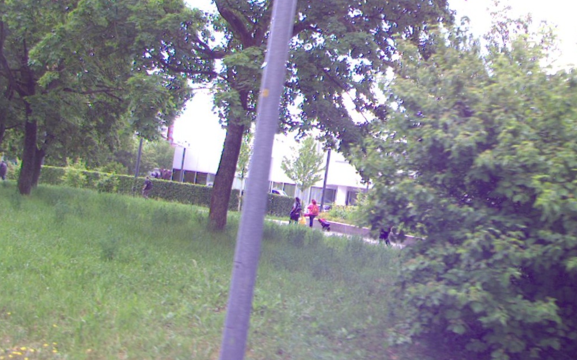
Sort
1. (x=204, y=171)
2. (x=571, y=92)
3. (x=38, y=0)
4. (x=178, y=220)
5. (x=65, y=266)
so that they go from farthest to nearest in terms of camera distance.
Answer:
(x=204, y=171), (x=178, y=220), (x=38, y=0), (x=65, y=266), (x=571, y=92)

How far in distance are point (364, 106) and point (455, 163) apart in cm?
1185

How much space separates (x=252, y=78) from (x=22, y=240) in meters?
4.40

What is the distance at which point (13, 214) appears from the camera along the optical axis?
13.1m

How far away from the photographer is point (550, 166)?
4624mm

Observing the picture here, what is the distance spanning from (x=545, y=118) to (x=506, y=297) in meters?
1.79

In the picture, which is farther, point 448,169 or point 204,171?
point 204,171

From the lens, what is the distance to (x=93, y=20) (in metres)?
11.0

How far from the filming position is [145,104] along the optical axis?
10.4 meters

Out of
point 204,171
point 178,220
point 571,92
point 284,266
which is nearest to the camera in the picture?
point 571,92

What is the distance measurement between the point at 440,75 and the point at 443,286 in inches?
95.1

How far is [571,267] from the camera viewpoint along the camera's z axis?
4201 mm

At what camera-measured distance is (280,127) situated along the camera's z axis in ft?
12.3

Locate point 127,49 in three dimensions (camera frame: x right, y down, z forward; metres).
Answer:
(-3.33, -2.67, 13.04)

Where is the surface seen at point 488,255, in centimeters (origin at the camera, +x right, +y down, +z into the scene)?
(196, 72, 532)

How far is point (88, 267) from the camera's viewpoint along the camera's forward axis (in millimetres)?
7669

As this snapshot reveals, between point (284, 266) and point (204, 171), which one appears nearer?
point (284, 266)

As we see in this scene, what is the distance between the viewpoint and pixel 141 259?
8.88 m

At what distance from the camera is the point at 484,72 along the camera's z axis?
254 inches

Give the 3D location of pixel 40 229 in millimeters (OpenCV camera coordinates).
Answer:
(-4262, 850, 10940)

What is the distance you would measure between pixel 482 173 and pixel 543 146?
3.09 feet

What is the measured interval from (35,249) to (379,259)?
6.87 metres

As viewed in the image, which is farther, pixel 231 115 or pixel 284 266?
pixel 284 266
